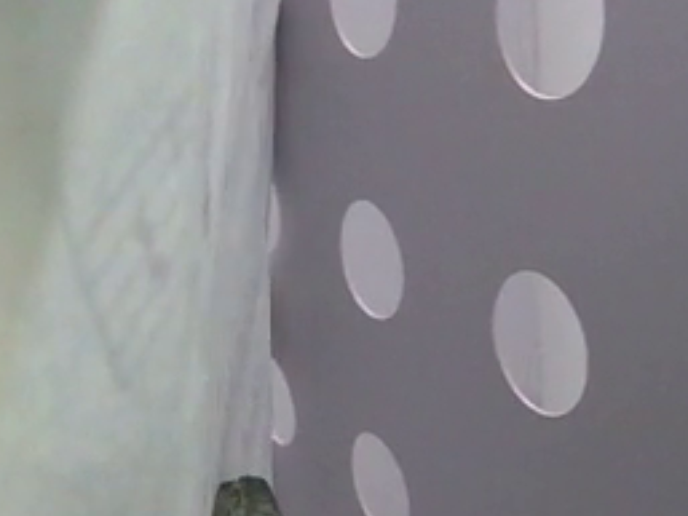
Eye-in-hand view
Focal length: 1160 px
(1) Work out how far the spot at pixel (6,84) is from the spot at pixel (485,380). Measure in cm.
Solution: 13.3 cm
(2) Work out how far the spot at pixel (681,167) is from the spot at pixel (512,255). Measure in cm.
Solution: 3.7 cm
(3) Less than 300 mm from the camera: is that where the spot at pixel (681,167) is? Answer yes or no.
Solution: Yes
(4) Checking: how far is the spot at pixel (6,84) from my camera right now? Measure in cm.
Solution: 5.7 cm
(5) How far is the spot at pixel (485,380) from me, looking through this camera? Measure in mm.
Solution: 181 mm
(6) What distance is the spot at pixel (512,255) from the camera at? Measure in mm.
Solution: 171 mm
